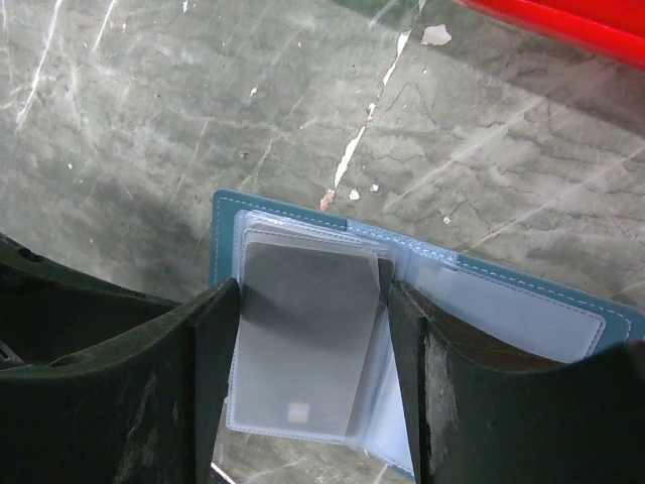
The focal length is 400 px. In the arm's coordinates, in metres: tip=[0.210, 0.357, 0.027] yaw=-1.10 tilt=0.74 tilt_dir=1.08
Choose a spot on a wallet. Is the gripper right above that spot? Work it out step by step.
Wallet: pixel (314, 377)
Going straight down, the gripper lands at: (321, 284)
Error right in the picture ≈ -0.001 m
Error up in the picture ≈ -0.039 m
Picture right, in the arm's axes = (cos(yaw), sin(yaw)) = (cos(-1.10), sin(-1.10)) = (0.454, -0.891)
Picture up, in the arm's axes = (-sin(yaw), cos(yaw)) = (0.891, 0.454)
Move = error right × picture right + error up × picture up = -0.001 × (0.454, -0.891) + (-0.039) × (0.891, 0.454) = (-0.035, -0.017) m
Goal = tip + move = (0.210, 0.357) + (-0.035, -0.017) = (0.175, 0.340) m
Length of the move = √((-0.035)² + (-0.017)²) = 0.039 m
Lined up (within 0.02 m)? 0.039 ≥ 0.02, so no
